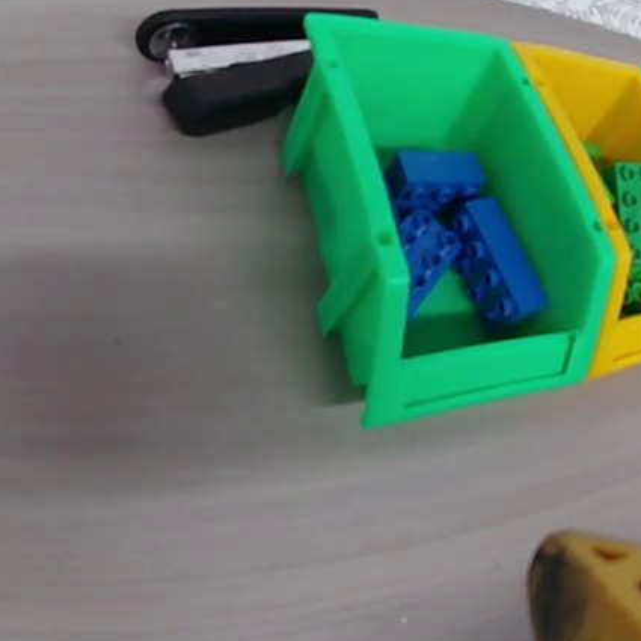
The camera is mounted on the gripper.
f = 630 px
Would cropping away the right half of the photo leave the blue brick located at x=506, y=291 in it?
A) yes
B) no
B)

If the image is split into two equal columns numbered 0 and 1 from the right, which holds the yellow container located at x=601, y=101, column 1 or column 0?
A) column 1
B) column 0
B)

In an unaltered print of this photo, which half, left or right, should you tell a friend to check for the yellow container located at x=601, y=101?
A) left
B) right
B)

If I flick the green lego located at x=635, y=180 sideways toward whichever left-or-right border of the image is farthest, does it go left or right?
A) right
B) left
B)

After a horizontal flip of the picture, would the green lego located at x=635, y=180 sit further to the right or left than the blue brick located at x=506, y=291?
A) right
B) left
B)

